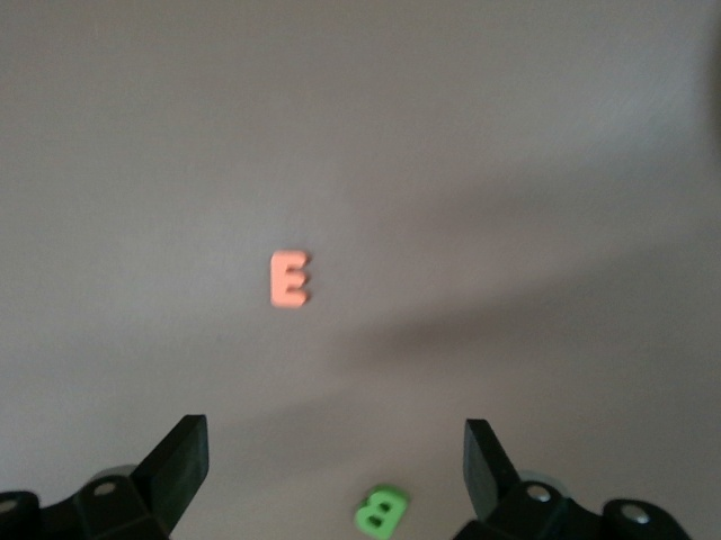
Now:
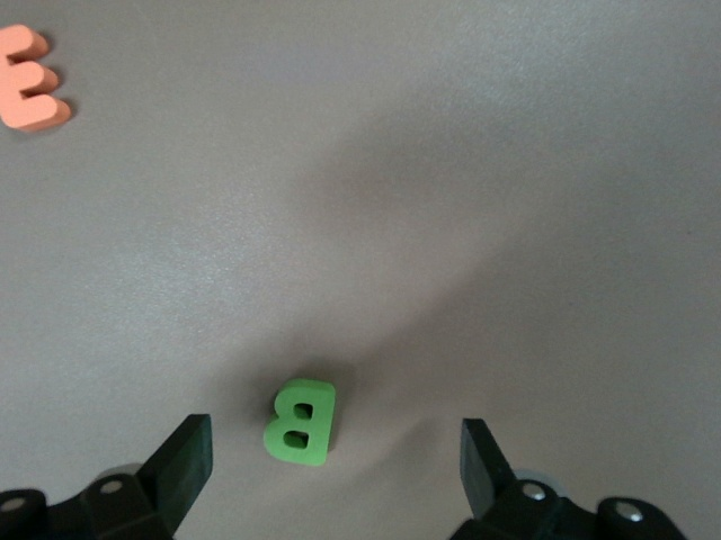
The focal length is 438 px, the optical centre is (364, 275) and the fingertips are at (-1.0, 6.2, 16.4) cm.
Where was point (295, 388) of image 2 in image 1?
[381, 494]
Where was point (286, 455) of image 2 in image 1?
[365, 529]
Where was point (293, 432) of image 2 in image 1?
[373, 517]
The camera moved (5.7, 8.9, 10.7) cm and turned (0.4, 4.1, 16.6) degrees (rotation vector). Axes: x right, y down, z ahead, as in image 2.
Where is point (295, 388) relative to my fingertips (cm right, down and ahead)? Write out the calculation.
In image 1: (381, 494)
Lens distortion: small
Without the rotation = (381, 494) rotated by (-0.4, -4.1, -16.6) degrees = (412, 487)
Parallax in x = 412 - 295 = 117 px
Pixels from centre = 412 - 364 = 48 px
Depth = (focal length * move right - pixels from centre * move ahead) / parallax = (438 * 5.7 - 48 * 10.7) / 117 = (2496.6 - 513.6) / 117 = 1983 / 117 = 16.9 cm
Right of the camera = (x - centre x) * depth / focal length = (295 - 364) * 16.9 / 438 = -2.7 cm
Down from the camera = (y - centre y) * depth / focal length = (388 - 275) * 16.9 / 438 = 4.4 cm
Offset = (right, down, depth) - fingertips = (-2.7, 4.4, 16.9) - (-1.0, 6.2, 16.4) = (-1.7, -1.8, 0.5) cm
Between the fingers? maybe
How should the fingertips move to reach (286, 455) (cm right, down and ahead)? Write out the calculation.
In image 1: (365, 529)
Lens distortion: small
Without the rotation = (365, 529) rotated by (-0.4, -4.1, -16.6) degrees = (407, 526)
Parallax in x = 407 - 286 = 121 px
Pixels from centre = 407 - 364 = 43 px
Depth = (focal length * move right - pixels from centre * move ahead) / parallax = (438 * 5.7 - 43 * 10.7) / 121 = (2496.6 - 460.1) / 121 = 2036.5 / 121 = 16.8 cm
Right of the camera = (x - centre x) * depth / focal length = (286 - 364) * 16.8 / 438 = -3.0 cm
Down from the camera = (y - centre y) * depth / focal length = (455 - 275) * 16.8 / 438 = 6.9 cm
Offset = (right, down, depth) - fingertips = (-3.0, 6.9, 16.8) - (-1.0, 6.2, 16.4) = (-2.0, 0.7, 0.4) cm
Between the fingers? yes
